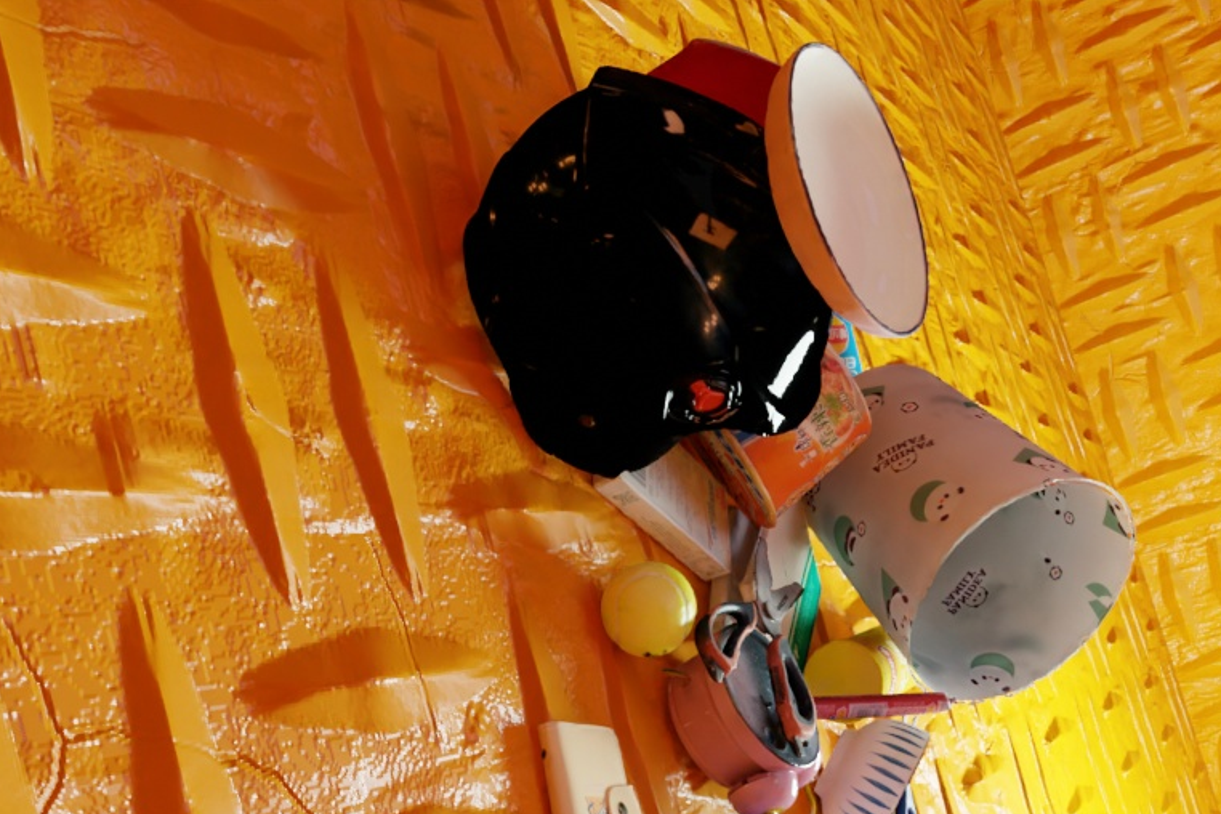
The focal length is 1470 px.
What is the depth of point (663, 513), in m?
1.107
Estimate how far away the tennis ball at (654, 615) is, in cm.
99.7
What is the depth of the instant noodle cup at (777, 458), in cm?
115.9
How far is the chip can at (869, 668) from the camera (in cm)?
133.2
